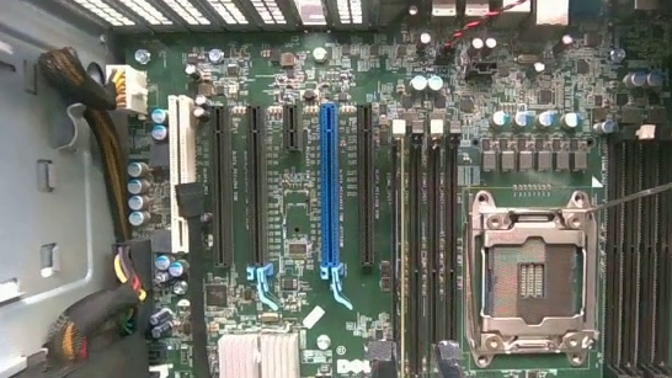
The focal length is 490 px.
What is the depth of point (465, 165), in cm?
28.0
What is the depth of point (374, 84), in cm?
27.7
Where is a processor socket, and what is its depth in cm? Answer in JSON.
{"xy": [531, 259], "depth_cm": 28.0}
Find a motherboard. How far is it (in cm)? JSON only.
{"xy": [404, 184], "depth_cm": 27.7}
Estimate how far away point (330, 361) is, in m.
0.284
